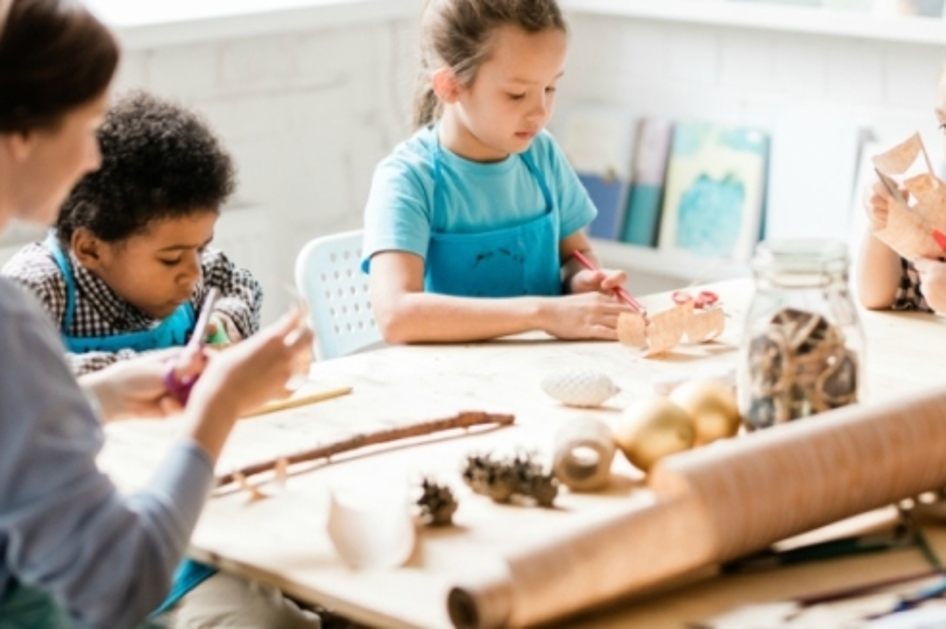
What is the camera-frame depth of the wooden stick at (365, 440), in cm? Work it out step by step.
Edge pixels: (220, 476), (513, 414)
Actual size parallel to the image plane ≈ 31.1 cm
Apparent size = sqrt((513 - 220)^2 + (476 - 414)^2) = 299 px
Focal length ≈ 1900 px
Distance = focal length * actual size / apparent size = 1900 * 31.1 / 299 = 197.6 cm
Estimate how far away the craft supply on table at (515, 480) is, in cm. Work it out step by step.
Edge pixels: (462, 474), (557, 484)
Actual size parallel to the image plane ≈ 9.0 cm
Apparent size = sqrt((557 - 462)^2 + (484 - 474)^2) = 96 px
Distance = focal length * actual size / apparent size = 1900 * 9.0 / 96 = 178.1 cm
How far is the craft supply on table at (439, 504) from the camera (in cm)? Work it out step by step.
Edge pixels: (427, 477), (428, 526)
Actual size parallel to the image plane ≈ 4.4 cm
Apparent size = sqrt((428 - 427)^2 + (526 - 477)^2) = 49 px
Distance = focal length * actual size / apparent size = 1900 * 4.4 / 49 = 170.6 cm
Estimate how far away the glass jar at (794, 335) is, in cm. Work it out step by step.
Edge pixels: (799, 238), (799, 418)
Actual size parallel to the image plane ≈ 17.5 cm
Apparent size = 418 - 238 = 180 px
Distance = focal length * actual size / apparent size = 1900 * 17.5 / 180 = 184.7 cm
